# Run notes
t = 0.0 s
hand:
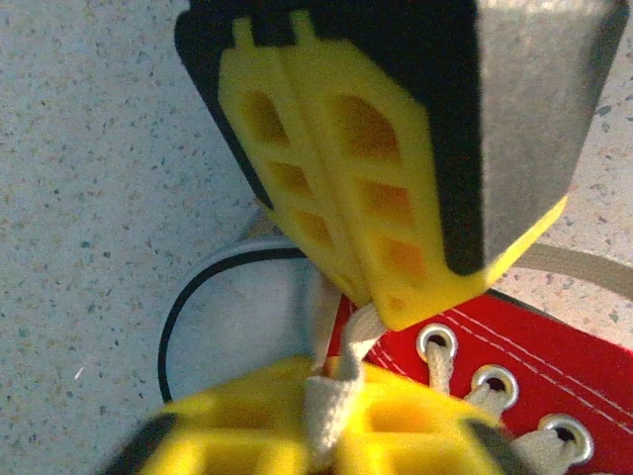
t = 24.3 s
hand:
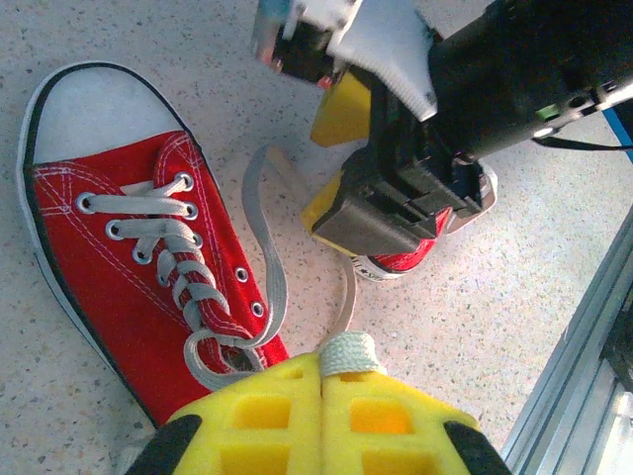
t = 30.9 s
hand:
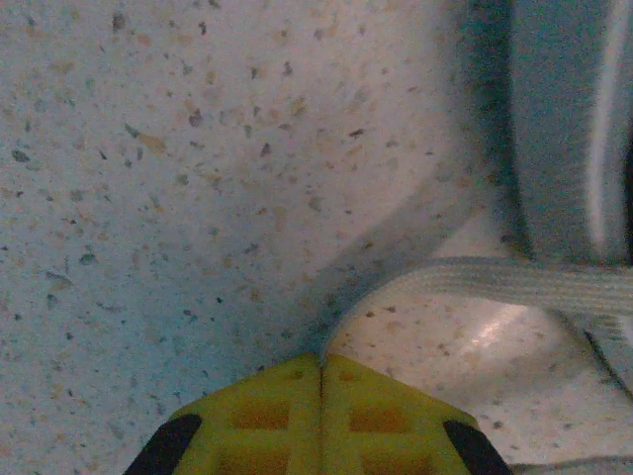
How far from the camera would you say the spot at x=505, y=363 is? 9.4 cm
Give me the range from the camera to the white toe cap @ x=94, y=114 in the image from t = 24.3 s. 17.6 cm
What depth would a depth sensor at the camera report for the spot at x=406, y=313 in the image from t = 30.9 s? 9.1 cm
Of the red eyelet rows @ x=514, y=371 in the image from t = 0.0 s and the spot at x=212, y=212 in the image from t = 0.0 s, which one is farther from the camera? the spot at x=212, y=212 in the image from t = 0.0 s
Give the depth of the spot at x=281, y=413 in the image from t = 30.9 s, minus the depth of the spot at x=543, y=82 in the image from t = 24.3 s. -6.9 cm
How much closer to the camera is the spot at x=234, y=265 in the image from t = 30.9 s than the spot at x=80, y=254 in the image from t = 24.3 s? 8.1 cm
